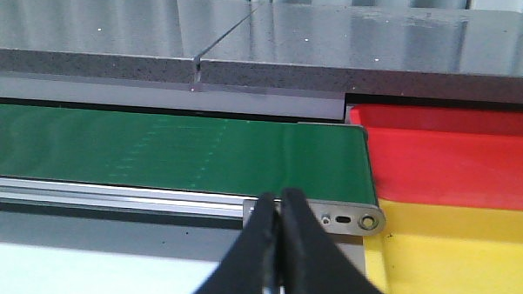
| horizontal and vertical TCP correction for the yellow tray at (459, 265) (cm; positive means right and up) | 15, -19 |
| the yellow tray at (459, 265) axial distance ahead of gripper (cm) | 21 |
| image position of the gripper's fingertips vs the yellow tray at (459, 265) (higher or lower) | higher |
